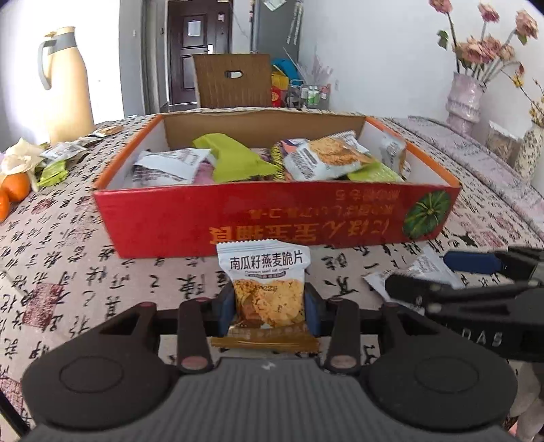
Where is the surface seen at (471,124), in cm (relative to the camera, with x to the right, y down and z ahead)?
(65.6, -33.2, 57.9)

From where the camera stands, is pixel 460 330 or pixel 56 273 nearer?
pixel 460 330

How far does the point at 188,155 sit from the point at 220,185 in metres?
0.077

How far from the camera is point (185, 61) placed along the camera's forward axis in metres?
3.657

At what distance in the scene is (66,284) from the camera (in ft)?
0.539

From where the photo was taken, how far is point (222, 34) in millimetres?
3484

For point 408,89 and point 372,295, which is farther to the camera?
point 408,89

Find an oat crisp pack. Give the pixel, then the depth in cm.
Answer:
(267, 289), 13.5 cm

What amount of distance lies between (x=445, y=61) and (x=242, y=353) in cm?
120.1

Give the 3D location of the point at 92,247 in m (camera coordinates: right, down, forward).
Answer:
(-0.172, 0.020, 0.202)

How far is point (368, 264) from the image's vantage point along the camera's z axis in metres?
0.208

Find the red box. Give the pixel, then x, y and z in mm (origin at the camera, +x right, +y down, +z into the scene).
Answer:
[272,218], at (2, -6, 186)

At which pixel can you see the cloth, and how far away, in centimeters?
[68, 272], 17.5 centimeters

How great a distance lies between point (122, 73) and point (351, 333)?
2.968 meters

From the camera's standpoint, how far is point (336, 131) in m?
0.375

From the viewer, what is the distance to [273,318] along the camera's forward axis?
0.419 ft

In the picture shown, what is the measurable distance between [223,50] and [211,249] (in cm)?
476.4

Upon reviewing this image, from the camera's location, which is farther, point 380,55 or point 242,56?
point 380,55

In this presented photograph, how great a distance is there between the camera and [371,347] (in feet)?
0.480

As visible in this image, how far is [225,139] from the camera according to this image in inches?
10.94
